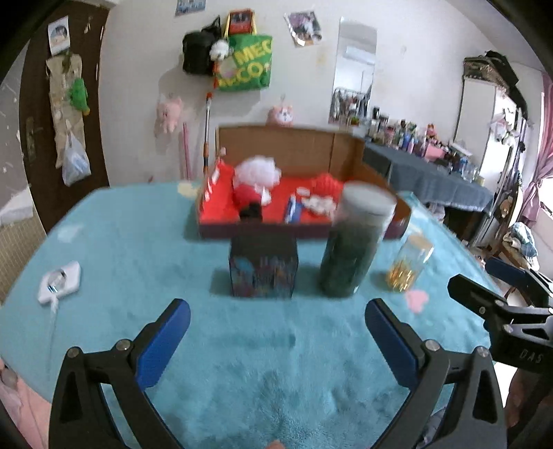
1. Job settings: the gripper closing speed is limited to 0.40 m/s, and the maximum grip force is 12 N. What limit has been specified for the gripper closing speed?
0.40 m/s
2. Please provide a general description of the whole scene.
A table with a teal covering stands in a lived-in room, holding an open red-lined container of soft, fluffy items along with a dark box, a grey cylinder and a glass container. Behind it are a pale wall with hanging bags and pictures, a mirror, and a side table crowded with small bottles. Dark gripper parts are visible at the lower and right edges of the view.
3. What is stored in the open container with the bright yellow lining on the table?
The lining of the open container is red, not yellow, and it holds soft, fluffy items.
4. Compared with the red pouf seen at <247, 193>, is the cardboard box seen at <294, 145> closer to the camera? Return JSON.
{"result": false}
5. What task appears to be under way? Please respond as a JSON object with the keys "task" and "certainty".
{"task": "handling or sorting soft, fluffy items at the open container on the table", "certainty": "low"}
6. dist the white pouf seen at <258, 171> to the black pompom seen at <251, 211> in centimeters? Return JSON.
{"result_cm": 11.1}
